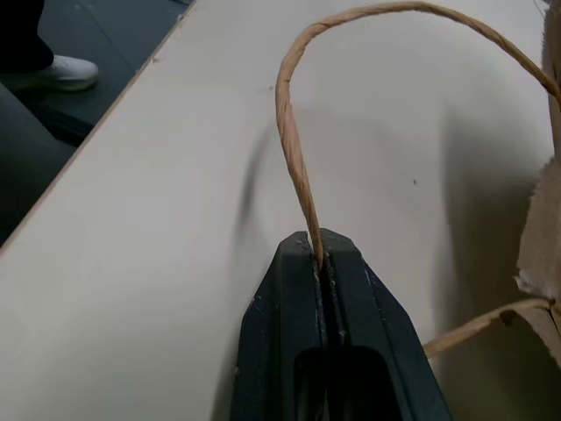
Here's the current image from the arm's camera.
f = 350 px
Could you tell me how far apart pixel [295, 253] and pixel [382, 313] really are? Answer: That's roughly 2.2 centimetres.
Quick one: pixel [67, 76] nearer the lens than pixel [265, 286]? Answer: Nope
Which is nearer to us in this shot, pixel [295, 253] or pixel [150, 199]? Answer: That would be pixel [295, 253].
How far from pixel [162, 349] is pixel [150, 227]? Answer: Roughly 3.3 centimetres in a straight line.
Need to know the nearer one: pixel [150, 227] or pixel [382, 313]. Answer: Closer: pixel [382, 313]
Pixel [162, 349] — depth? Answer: The depth is 8.4 centimetres.
